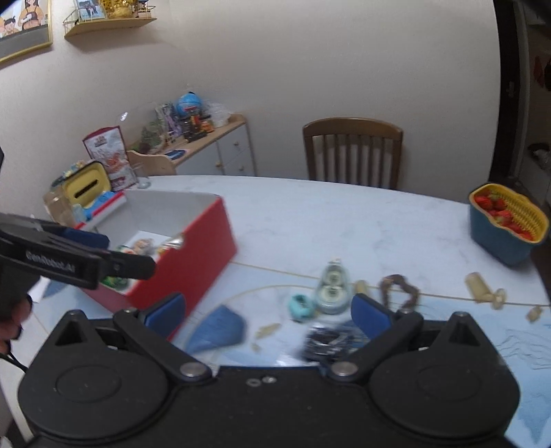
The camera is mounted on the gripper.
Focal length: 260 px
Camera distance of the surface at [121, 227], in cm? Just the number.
50
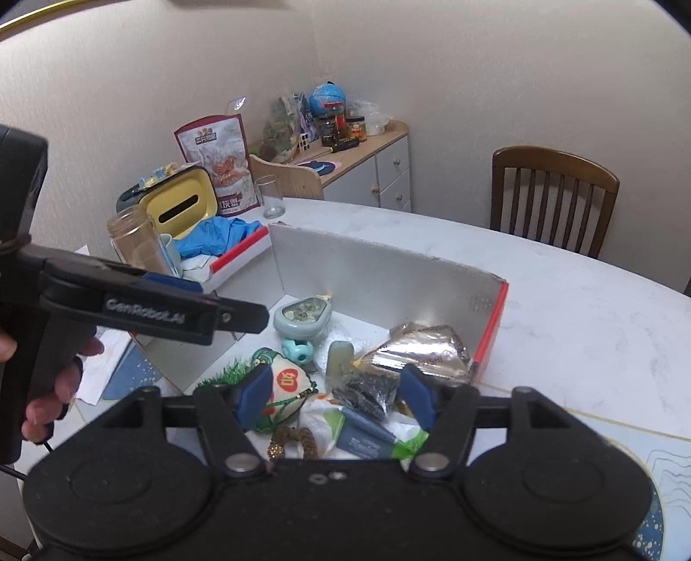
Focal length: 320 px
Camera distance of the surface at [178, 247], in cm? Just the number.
55
